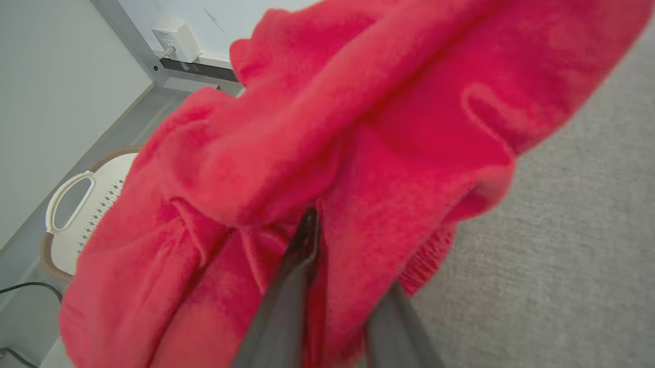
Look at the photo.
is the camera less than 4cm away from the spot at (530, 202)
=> No.
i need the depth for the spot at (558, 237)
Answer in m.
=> 0.071
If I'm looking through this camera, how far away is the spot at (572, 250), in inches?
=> 2.7
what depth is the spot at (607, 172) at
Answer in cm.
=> 7.8
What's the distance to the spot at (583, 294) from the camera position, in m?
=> 0.063
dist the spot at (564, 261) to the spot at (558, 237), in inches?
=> 0.3
